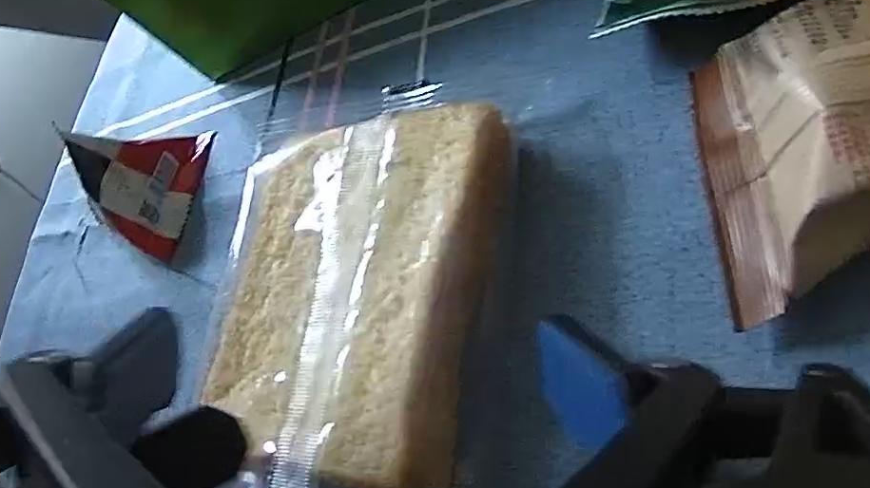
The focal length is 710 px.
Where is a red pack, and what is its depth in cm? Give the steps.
Pixel: (142, 184)
Edge pixels: (138, 140), (138, 247)
Apparent size = 247 - 140 = 107 px
True size ≈ 4.3 cm
Distance = focal length × true size / apparent size = 710 × 4.3 / 107 = 28.5 cm
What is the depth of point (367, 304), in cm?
16.3
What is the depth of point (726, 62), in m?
0.15
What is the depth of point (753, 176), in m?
0.14
